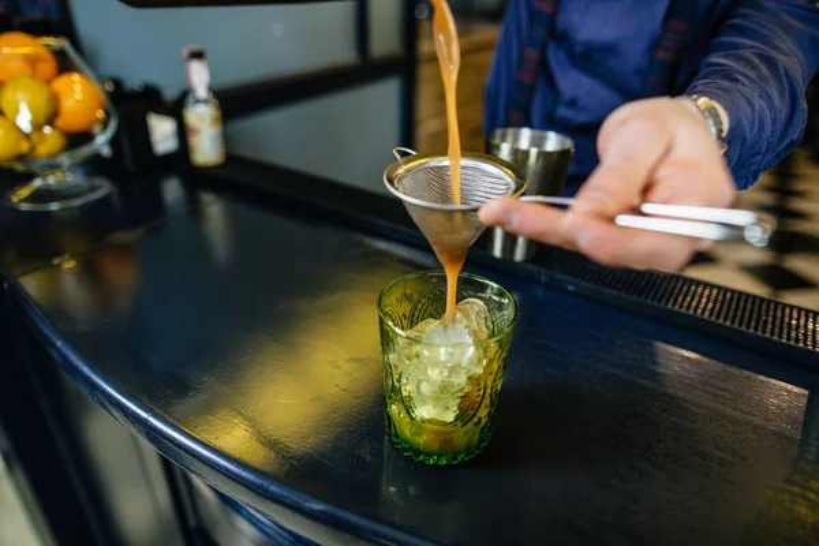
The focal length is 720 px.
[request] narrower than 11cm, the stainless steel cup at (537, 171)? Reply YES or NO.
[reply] YES
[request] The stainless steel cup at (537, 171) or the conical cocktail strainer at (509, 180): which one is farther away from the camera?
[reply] That's the stainless steel cup.
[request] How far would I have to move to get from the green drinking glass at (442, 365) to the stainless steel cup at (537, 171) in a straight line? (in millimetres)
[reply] Around 237mm.
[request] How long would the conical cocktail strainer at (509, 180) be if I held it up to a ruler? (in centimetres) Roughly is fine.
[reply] Roughly 22cm at its longest.
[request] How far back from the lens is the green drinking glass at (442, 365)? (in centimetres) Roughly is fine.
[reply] Its depth is about 38cm.
